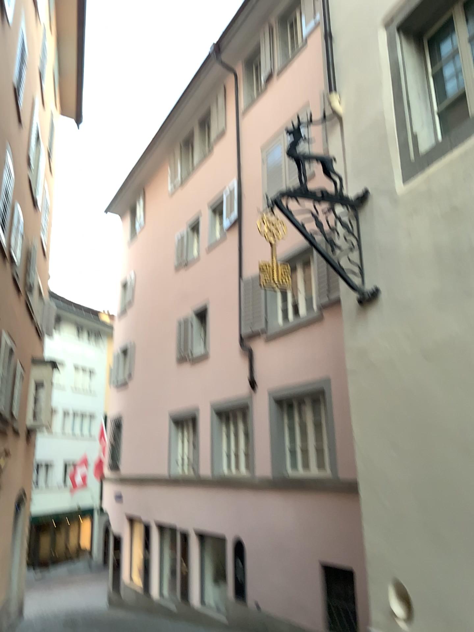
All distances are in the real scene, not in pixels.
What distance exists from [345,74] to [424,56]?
82 cm

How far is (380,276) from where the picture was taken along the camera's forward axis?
4305mm

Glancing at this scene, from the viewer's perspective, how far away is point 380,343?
4.24m

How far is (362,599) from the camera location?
4.32 metres

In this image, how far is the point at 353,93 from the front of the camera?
480cm

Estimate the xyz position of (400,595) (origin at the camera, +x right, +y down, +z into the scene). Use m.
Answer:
(1.17, 2.03, 3.81)

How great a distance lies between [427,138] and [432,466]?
8.07ft

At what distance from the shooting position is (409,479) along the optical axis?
12.5ft

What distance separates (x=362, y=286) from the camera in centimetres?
448

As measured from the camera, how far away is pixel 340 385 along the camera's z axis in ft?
15.6

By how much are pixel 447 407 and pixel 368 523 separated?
52.2 inches

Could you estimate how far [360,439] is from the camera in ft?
14.5

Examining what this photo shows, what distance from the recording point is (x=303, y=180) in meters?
4.72

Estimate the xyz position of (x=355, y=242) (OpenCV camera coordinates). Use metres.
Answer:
(1.03, -0.64, 4.63)

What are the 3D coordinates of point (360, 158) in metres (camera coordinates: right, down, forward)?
(1.08, -1.38, 4.66)
